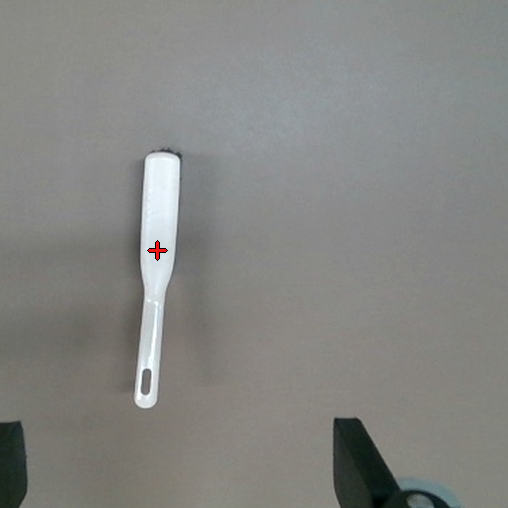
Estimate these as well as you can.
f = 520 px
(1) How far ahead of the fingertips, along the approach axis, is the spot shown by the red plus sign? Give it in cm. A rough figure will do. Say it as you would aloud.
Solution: Forty-one centimetres.
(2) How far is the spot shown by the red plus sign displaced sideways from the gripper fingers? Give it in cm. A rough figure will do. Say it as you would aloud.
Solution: Left by five centimetres.
